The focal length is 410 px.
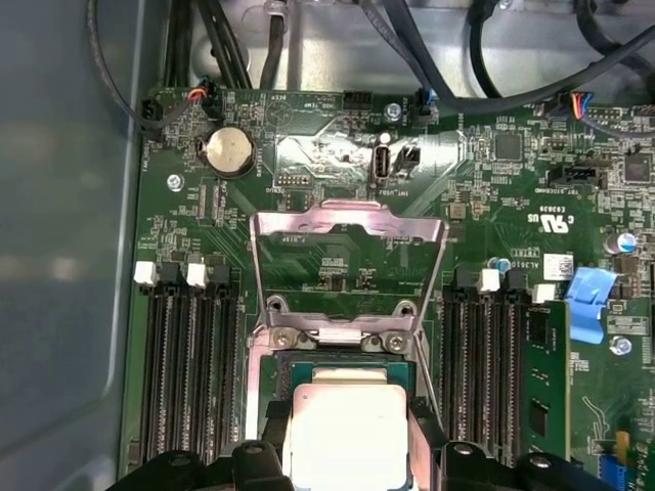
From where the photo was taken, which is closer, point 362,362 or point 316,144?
point 362,362

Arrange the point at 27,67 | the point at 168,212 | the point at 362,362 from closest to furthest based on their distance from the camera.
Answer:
the point at 27,67 < the point at 362,362 < the point at 168,212

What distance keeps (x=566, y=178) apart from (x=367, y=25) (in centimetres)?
11.8

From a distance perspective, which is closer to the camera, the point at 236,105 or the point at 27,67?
the point at 27,67

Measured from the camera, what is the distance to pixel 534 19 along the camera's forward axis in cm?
19.9

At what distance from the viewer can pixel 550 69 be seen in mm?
196

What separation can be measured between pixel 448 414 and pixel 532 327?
0.05 m

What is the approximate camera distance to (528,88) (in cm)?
19.5

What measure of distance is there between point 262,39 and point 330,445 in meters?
0.19

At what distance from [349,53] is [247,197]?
89 millimetres

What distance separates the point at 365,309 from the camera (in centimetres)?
17.3

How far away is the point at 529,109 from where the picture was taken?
7.15 inches

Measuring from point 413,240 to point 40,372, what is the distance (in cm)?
14.3

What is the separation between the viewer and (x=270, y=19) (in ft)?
0.66

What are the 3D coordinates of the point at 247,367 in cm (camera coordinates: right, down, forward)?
(-3.3, 4.9, 16.9)

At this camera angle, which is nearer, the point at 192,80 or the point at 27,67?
the point at 27,67

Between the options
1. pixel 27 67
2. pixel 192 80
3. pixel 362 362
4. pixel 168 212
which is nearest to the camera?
pixel 27 67

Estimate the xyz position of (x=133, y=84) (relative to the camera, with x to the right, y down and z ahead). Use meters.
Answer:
(-0.082, -0.071, 0.172)

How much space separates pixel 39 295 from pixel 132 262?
2.10 inches

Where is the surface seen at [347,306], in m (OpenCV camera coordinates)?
(0.009, 0.024, 0.173)

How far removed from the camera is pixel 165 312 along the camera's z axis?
170 mm

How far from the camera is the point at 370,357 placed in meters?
0.16

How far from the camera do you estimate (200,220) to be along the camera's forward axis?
176mm
